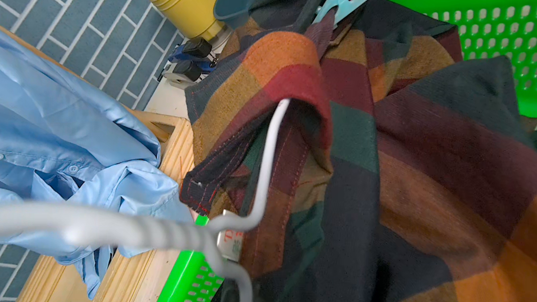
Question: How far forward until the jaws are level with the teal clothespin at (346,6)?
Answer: Roughly 11.3 cm.

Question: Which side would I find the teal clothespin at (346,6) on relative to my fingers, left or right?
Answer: The answer is right.

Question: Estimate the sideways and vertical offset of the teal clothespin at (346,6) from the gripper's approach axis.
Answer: Move the gripper 6.0 cm to the right and 8.0 cm up.

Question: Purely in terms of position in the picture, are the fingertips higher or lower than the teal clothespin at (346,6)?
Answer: In the picture, the fingertips appear lower than the teal clothespin at (346,6).

